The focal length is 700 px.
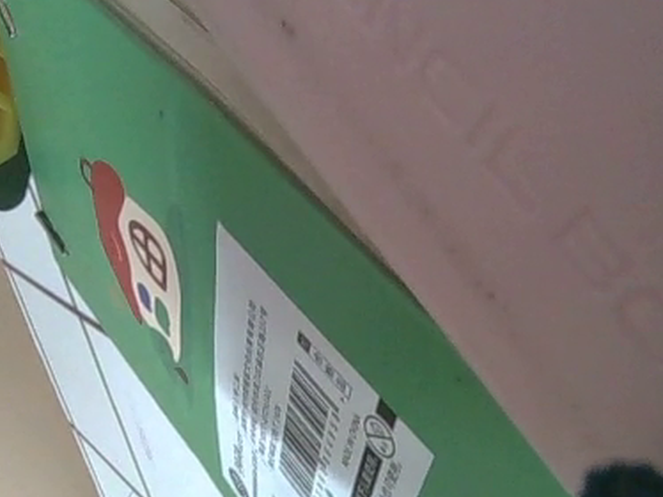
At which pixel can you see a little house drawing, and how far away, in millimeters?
(142, 261), 126 millimeters

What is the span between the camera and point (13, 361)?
1.284 feet

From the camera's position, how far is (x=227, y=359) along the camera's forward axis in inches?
4.40

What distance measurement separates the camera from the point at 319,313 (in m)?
0.083

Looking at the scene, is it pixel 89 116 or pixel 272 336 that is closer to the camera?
pixel 272 336

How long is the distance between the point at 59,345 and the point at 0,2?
0.216m

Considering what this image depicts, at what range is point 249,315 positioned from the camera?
0.325 feet

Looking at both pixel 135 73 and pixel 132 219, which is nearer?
pixel 135 73

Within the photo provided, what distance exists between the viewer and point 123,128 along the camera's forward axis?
11.0 cm

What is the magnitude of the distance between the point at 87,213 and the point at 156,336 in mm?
30

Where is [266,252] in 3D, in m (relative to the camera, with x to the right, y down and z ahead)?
(-0.008, 0.001, 0.088)

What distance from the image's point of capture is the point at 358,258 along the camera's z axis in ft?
0.240

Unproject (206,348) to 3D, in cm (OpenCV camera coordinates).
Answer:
(-2.1, 1.7, 11.8)

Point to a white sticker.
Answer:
(323, 444)

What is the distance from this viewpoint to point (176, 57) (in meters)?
0.091

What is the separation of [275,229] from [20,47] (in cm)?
8.6

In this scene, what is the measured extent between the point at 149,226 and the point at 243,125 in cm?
4.1

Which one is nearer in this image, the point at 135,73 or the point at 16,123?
the point at 135,73

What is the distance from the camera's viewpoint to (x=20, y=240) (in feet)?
0.994
